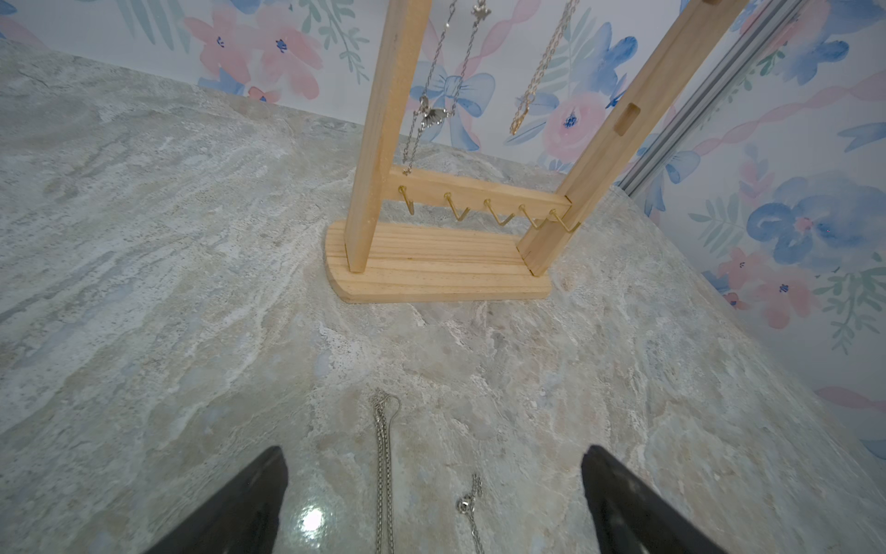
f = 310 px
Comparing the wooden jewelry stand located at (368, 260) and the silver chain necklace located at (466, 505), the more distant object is the wooden jewelry stand.
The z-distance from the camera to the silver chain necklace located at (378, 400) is 21.8cm.
